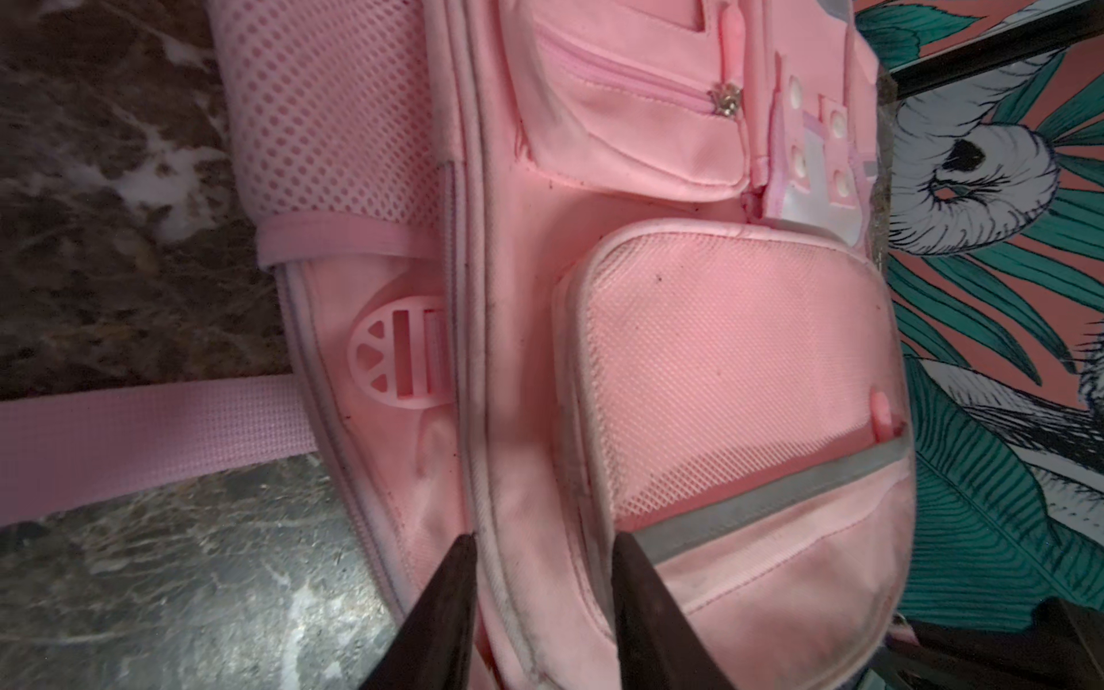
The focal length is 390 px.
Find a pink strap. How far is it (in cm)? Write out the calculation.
Pixel: (94, 447)
Endpoints: (138, 387), (158, 485)
Size in the image = √((158 - 138)² + (485 - 387)²) = 100 px
Real size ≈ 2.7 cm
Depth = focal length · real size / size in the image = 390 · 2.7 / 100 = 10.5 cm
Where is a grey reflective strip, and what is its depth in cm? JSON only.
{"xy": [669, 537], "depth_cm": 11.3}
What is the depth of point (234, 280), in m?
0.12
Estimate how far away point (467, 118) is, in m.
0.10
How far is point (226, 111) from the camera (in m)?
0.12
